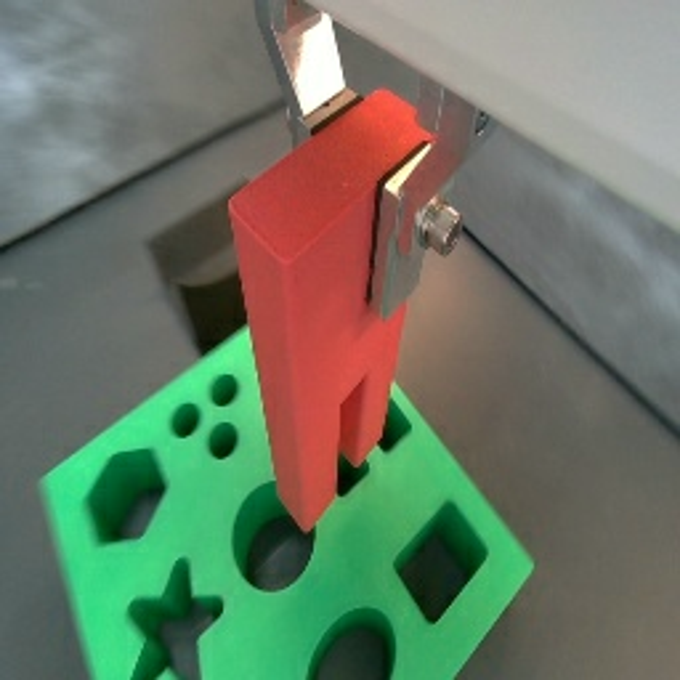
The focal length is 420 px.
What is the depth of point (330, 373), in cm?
15.9
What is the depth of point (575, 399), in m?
0.362
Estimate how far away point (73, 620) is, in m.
0.285
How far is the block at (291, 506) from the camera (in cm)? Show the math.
Actual size ≈ 28.9 cm
Edges: (46, 506), (487, 506)
Size in the image = 487 - 46 = 441 px
Distance = focal length · actual size / size in the image = 420 · 28.9 / 441 = 27.5 cm
